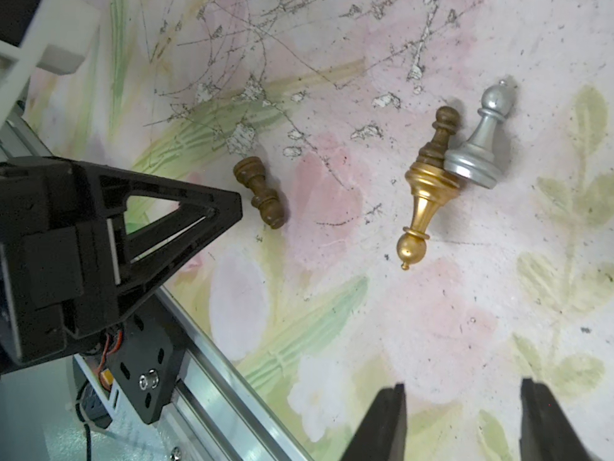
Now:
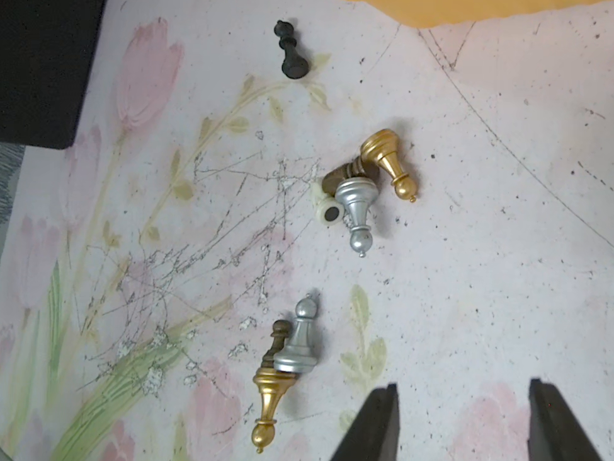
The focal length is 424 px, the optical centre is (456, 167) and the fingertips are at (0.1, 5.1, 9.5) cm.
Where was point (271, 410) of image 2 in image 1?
[424, 221]
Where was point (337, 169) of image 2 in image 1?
out of view
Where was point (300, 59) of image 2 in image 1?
out of view
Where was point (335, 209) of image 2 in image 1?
out of view
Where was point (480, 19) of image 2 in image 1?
out of view
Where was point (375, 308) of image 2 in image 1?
out of view
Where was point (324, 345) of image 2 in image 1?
[512, 159]
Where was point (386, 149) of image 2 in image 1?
out of view
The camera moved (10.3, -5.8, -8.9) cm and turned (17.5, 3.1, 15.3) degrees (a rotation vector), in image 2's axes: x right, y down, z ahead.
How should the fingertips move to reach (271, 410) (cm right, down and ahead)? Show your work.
Same point in image 1: (424, 221)
Lens distortion: small
Without the rotation = (424, 221) rotated by (-17.5, -3.1, -15.3) degrees = (432, 372)
Disparity in x = 432 - 271 = 161 px
Pixels from centre = 432 - 456 = -24 px
Depth = (focal length × move right - pixels from centre × move ahead) / disparity = (424 × 10.3 - (-24) × (-8.9)) / 161 = (4367.2 - 213.6) / 161 = 4153.6 / 161 = 25.8 cm
Right of the camera ≈ -11.3 cm
Down from the camera ≈ 13.8 cm
From the fingertips = (right, down, depth) - fingertips = (-11.3, 13.8, 25.8) - (0.1, 5.1, 9.5) = (-11.4, 8.7, 16.3) cm
Is that point where the fingertips would close? no
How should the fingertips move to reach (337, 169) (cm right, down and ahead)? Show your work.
Same point in image 1: out of view, so can't triangulate
Depth ≈ 26.6 cm
Right of the camera = (x - centre x) × depth / focal length = (337 - 456) × 26.6 / 424 = -7.5 cm
Down from the camera = (y - centre y) × depth / focal length = (169 - 167) × 26.6 / 424 = 0.1 cm
From the fingertips = (right, down, depth) - fingertips = (-7.5, 0.1, 26.6) - (0.1, 5.1, 9.5) = (-7.6, -5.0, 17.1) cm
Is that point where the fingertips would close? no
